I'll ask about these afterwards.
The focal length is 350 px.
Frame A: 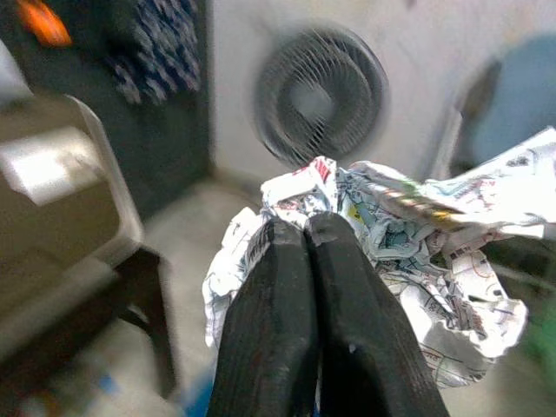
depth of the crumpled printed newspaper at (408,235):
110 mm
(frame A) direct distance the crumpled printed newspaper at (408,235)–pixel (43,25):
944 mm
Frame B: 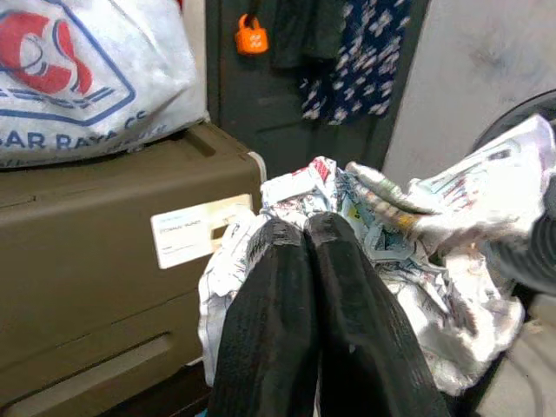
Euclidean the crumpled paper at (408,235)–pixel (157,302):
266 mm
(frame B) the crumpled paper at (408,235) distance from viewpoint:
104 mm
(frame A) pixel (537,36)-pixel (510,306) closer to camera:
pixel (510,306)
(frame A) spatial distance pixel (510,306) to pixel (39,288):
446 mm
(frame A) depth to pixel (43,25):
763 mm
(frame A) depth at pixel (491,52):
1040 mm
